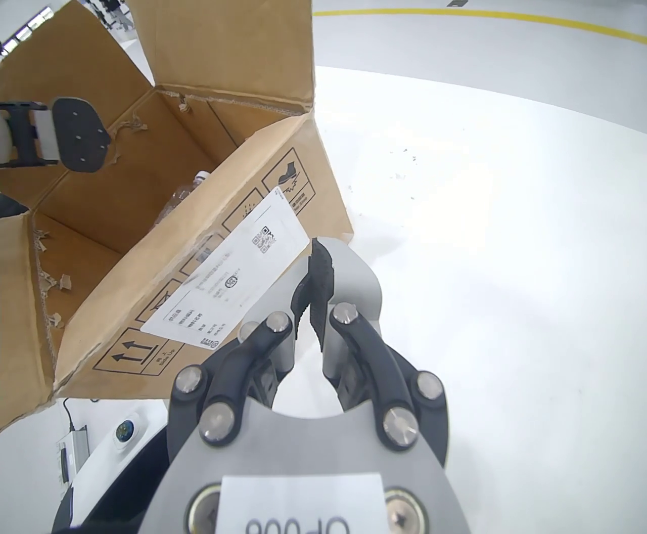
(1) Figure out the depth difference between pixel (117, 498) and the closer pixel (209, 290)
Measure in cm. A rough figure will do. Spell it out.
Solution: thirty-five centimetres
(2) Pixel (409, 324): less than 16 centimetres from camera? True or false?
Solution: false
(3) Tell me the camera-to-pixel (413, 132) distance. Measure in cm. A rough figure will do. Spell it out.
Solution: thirty-three centimetres
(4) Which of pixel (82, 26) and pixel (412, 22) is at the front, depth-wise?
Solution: pixel (82, 26)
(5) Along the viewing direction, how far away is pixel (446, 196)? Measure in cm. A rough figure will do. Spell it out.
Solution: twenty-seven centimetres
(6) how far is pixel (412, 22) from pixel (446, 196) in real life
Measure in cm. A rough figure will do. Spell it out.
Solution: two hundred fifteen centimetres
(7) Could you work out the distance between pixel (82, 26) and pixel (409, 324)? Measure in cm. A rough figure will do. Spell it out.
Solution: forty-six centimetres
